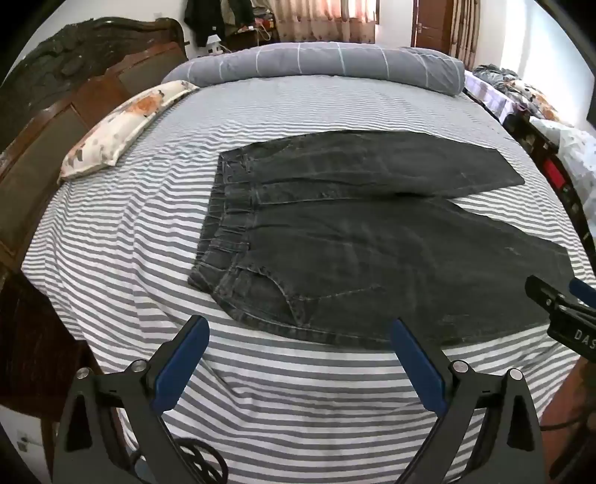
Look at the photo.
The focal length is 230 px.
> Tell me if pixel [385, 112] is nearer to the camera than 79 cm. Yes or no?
yes
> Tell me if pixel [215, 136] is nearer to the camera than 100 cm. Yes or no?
yes
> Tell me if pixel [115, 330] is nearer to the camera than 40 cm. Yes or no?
yes
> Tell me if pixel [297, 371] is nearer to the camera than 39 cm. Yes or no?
yes
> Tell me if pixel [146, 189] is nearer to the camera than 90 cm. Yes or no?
yes
